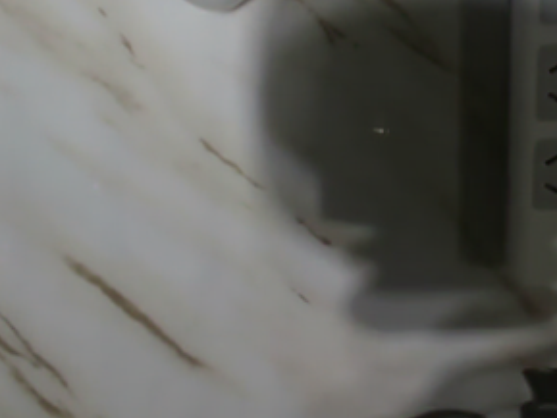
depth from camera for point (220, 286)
Close to 44.8 cm.

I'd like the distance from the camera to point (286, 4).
Estimated at 39.1 cm.

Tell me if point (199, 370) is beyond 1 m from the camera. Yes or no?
No.

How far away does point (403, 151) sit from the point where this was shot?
41.1 cm from the camera.

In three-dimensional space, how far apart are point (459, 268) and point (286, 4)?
About 15.5 cm, straight-line.

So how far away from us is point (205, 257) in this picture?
Estimated at 44.3 cm.

